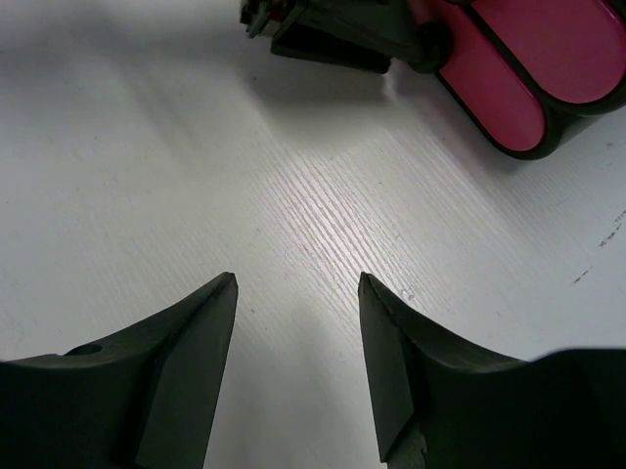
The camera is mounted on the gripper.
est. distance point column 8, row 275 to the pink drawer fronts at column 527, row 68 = 34 centimeters
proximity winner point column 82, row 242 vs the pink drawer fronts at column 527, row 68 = The pink drawer fronts at column 527, row 68
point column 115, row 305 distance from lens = 24 centimeters
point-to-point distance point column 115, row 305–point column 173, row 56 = 18 centimeters
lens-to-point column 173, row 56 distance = 28 centimeters
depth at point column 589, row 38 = 17 centimeters
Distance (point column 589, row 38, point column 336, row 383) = 22 centimeters
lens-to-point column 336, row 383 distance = 24 centimeters
